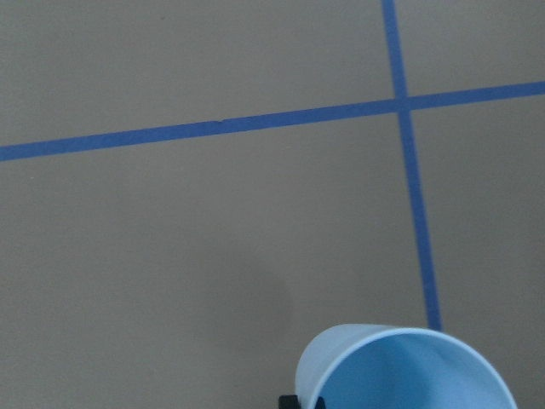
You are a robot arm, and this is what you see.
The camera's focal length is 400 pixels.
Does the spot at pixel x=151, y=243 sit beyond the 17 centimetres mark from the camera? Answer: Yes.
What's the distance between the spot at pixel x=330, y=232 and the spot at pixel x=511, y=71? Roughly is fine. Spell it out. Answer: Twenty centimetres.
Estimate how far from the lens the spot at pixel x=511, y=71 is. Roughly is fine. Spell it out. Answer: Thirty-two centimetres.
